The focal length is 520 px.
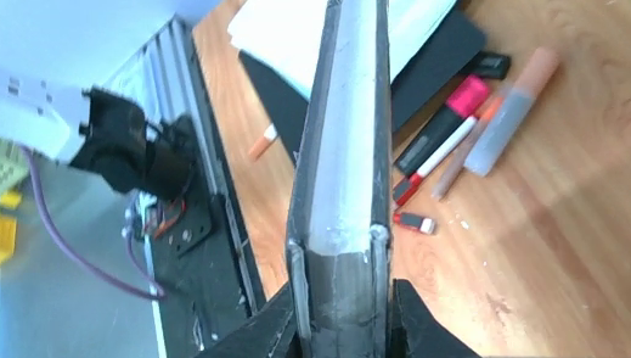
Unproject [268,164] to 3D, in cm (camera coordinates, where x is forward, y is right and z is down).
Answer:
(60.1, -5.2, -1.5)

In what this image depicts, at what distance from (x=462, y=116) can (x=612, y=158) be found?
0.130 m

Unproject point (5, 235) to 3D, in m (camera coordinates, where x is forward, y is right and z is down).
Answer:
(0.915, -0.509, 0.096)

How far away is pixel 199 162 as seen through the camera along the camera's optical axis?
2.204ft

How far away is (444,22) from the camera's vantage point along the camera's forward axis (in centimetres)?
48.8

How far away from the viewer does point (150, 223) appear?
68.7 centimetres

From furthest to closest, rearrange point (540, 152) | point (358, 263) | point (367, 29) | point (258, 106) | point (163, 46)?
1. point (163, 46)
2. point (258, 106)
3. point (540, 152)
4. point (367, 29)
5. point (358, 263)

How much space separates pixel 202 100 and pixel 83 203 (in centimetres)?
25.2

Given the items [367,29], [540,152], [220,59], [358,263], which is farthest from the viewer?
[220,59]

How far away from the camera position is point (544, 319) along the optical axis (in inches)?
14.02

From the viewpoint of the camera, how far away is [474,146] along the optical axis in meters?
0.431

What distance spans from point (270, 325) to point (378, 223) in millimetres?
32

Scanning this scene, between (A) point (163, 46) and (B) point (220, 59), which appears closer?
(B) point (220, 59)

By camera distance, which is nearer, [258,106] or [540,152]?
[540,152]

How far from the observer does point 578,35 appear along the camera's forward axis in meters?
0.425

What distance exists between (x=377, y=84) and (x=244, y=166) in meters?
0.524

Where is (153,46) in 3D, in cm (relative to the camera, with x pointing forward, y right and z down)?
(86.5, -24.9, -20.4)

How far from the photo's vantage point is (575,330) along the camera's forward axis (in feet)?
1.116

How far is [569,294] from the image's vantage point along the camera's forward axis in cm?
35.2

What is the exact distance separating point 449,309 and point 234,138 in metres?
0.363

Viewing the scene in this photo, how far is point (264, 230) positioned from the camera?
1.857 ft

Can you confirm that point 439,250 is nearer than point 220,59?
Yes

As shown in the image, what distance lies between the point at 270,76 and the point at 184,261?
9.43 inches
